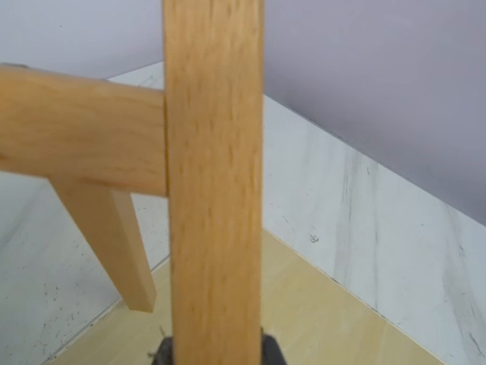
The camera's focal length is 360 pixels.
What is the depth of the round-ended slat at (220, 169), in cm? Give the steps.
Physical size ≈ 1.8 cm
Edge pixels: (165, 171), (262, 169)
Apparent size = √((262 − 165)² + (171 − 169)²) = 97 px
Depth = focal length × physical size / apparent size = 360 × 1.8 / 97 = 6.7 cm
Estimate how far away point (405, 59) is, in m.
0.526
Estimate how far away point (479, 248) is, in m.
0.433
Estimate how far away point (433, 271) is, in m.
0.397
